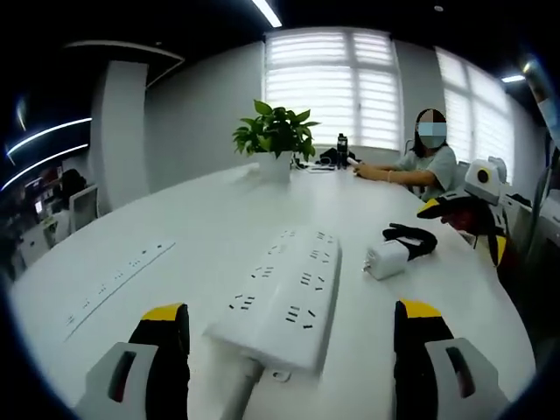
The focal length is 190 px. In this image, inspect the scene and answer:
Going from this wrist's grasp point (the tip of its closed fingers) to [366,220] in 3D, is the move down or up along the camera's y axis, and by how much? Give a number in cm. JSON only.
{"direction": "up", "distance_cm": 5.0}

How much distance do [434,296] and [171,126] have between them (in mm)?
3429

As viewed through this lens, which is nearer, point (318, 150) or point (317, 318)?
point (317, 318)

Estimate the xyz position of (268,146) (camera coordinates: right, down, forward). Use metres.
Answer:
(-0.076, -0.285, 0.679)

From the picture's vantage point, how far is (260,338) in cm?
11.0

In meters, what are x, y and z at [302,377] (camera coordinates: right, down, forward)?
(0.011, 0.119, 0.102)

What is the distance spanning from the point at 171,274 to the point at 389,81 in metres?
2.579

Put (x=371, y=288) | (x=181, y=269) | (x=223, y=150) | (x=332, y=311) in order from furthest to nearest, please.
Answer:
(x=223, y=150) > (x=181, y=269) > (x=371, y=288) > (x=332, y=311)

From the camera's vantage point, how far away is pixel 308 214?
1.323 feet

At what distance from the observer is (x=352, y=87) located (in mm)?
1690

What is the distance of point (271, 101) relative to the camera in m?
2.003

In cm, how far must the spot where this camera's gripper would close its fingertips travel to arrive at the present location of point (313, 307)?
3.7

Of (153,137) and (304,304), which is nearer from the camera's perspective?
(304,304)

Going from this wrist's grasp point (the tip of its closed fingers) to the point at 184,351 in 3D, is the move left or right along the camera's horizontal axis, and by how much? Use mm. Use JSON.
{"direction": "left", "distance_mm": 46}

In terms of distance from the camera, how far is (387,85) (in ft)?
5.070

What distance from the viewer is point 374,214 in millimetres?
392

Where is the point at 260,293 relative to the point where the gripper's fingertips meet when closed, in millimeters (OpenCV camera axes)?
(-21, 13, 26)

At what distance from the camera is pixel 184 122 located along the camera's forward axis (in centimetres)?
226.6

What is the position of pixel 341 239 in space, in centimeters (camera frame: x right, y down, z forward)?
(9.0, 3.2, 29.9)

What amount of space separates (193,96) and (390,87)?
8.918ft

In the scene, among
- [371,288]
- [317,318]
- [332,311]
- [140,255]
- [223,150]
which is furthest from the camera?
[223,150]

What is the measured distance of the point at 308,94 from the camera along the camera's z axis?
6.114 feet

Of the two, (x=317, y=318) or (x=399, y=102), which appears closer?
(x=317, y=318)

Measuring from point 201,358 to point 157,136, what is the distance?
3.633 meters

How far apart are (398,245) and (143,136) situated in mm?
3296

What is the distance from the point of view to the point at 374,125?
181.8 cm

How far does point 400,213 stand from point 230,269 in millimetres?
400
